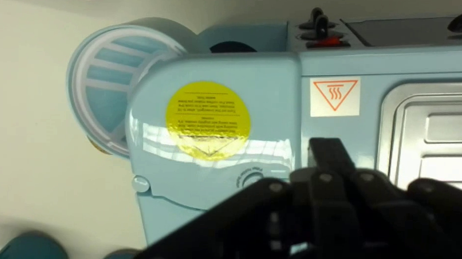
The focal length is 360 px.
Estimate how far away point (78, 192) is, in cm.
56.0
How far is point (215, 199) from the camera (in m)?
0.297
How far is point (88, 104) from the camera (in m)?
0.297
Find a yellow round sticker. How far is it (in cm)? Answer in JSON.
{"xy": [208, 119], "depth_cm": 27.0}
